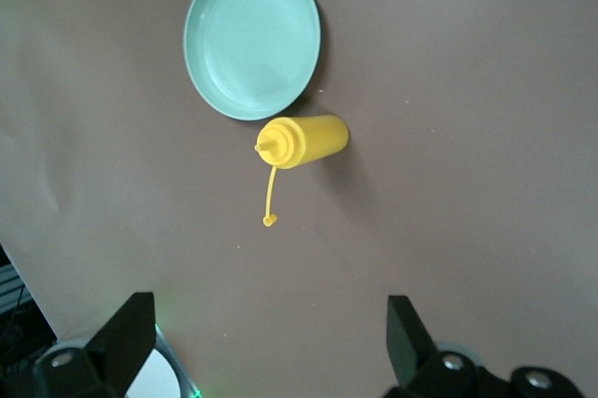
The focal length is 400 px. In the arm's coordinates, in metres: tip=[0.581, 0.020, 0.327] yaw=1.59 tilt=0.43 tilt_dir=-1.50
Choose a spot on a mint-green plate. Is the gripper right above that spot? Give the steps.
Mint-green plate: pixel (253, 27)
Where the gripper would land: (406, 173)
Offset right in the image: about -0.198 m
Offset up in the image: about 0.181 m
Image right, in the arm's axes = (cos(yaw), sin(yaw)) = (cos(1.59), sin(1.59)) = (-0.019, 1.000)
Image up, in the arm's axes = (-sin(yaw), cos(yaw)) = (-1.000, -0.019)
Move = offset right * image right + offset up * image up = -0.198 * (-0.019, 1.000) + 0.181 * (-1.000, -0.019) = (-0.177, -0.201) m
New position = tip + move = (0.581, 0.020) + (-0.177, -0.201) = (0.404, -0.181) m
Length of the move = sqrt((-0.177)^2 + (-0.201)^2) = 0.268 m
Lined up (within 0.02 m)? 0.268 >= 0.02, so no
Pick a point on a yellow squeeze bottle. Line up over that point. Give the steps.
Yellow squeeze bottle: pixel (290, 142)
Where the gripper would land: (406, 173)
Offset right in the image: about -0.078 m
Offset up in the image: about 0.048 m
Image right, in the arm's axes = (cos(yaw), sin(yaw)) = (cos(1.59), sin(1.59)) = (-0.019, 1.000)
Image up, in the arm's axes = (-sin(yaw), cos(yaw)) = (-1.000, -0.019)
Move = offset right * image right + offset up * image up = -0.078 * (-0.019, 1.000) + 0.048 * (-1.000, -0.019) = (-0.047, -0.079) m
New position = tip + move = (0.581, 0.020) + (-0.047, -0.079) = (0.534, -0.059) m
Length of the move = sqrt((-0.047)^2 + (-0.079)^2) = 0.092 m
Lined up to begin with (within 0.02 m)? 0.092 >= 0.02, so no
